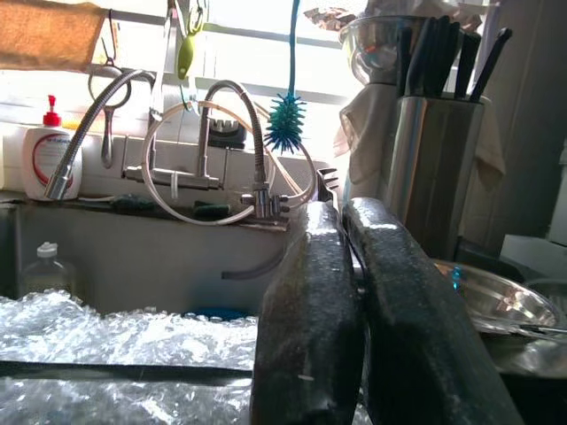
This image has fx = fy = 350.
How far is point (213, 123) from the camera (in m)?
0.68
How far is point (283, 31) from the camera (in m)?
0.66
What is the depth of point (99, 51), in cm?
65.4
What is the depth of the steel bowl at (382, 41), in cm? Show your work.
True size ≈ 9.5 cm
Endpoints: (382, 17), (382, 82)
Size in pixels = 82 - 17 = 65 px
Depth = focal length * true size / size in pixels = 350 * 9.5 / 65 = 51.2 cm
